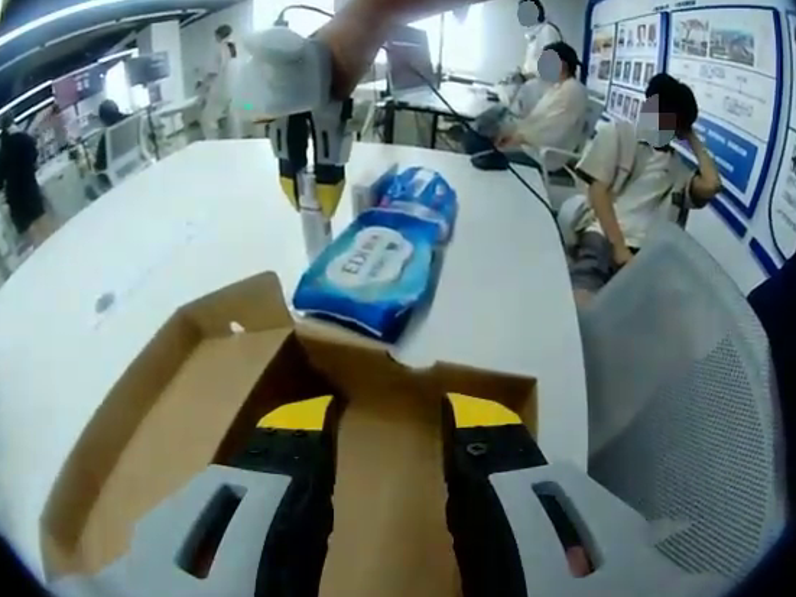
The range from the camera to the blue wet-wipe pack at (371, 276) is 0.301 meters.
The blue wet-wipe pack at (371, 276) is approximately 0.121 meters in width.
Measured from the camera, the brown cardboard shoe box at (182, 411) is 0.160 meters away.
